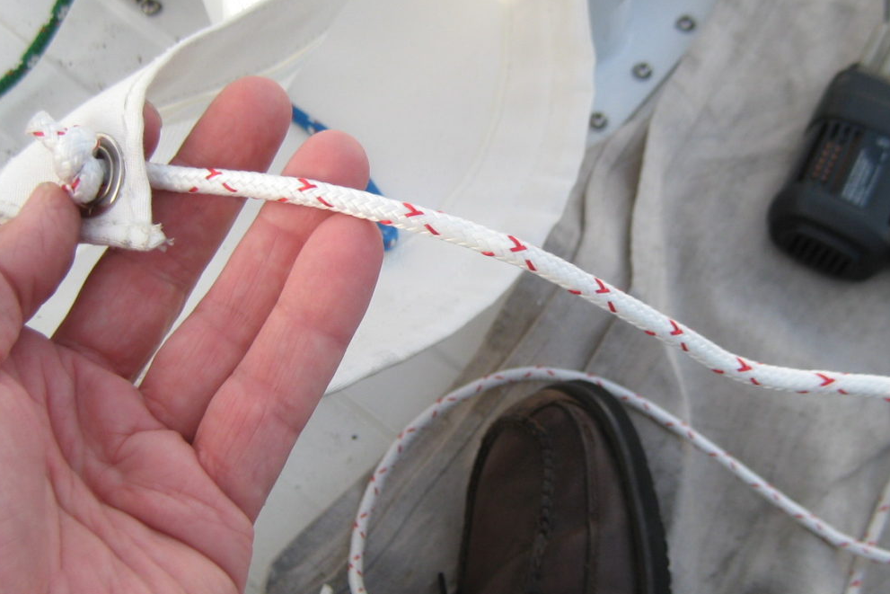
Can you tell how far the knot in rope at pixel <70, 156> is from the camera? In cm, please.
23.7

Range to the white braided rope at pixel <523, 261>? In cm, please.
24.8

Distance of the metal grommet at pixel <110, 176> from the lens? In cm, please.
24.9

